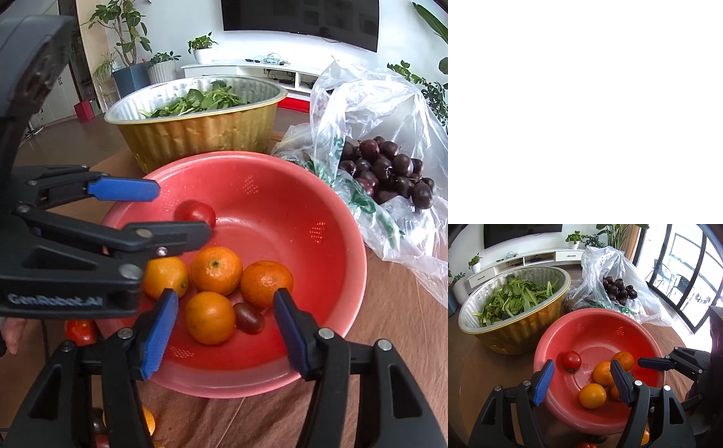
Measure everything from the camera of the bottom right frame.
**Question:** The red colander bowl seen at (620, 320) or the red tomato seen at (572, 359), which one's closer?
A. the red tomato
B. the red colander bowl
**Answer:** A. the red tomato

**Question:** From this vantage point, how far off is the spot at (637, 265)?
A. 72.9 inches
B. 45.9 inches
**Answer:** A. 72.9 inches

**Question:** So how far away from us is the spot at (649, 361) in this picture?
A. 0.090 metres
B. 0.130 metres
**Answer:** B. 0.130 metres

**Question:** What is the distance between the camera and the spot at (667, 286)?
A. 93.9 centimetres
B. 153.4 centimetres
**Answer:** B. 153.4 centimetres

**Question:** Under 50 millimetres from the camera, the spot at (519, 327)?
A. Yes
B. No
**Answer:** B. No

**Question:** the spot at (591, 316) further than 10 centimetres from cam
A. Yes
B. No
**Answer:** A. Yes

